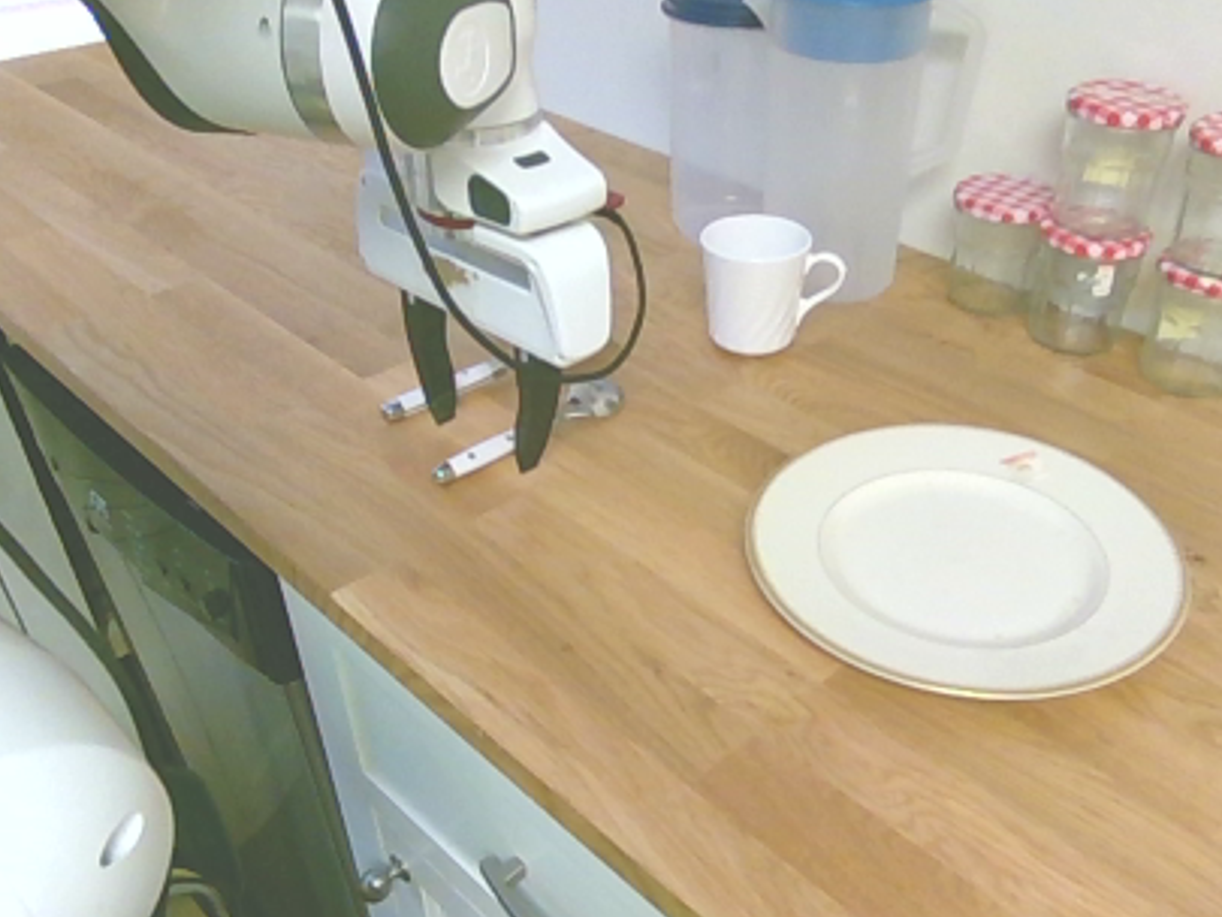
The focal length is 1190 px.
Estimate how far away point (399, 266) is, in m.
0.747
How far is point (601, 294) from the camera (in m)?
0.673
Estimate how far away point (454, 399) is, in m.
0.813
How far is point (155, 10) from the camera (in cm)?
53.3
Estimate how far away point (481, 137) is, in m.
0.637
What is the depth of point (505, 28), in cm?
57.5
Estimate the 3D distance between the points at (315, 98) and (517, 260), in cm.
15.3
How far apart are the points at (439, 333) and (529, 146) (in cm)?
16.6
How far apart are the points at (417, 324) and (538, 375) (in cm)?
11.1
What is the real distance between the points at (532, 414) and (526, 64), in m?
0.201
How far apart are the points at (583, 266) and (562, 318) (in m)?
0.030
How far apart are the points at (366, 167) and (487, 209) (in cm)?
13.4
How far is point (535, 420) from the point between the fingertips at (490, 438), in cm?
6.6
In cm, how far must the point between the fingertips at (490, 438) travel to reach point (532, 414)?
7.1
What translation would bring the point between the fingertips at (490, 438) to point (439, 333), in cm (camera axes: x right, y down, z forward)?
-3.0, -6.7, -2.0
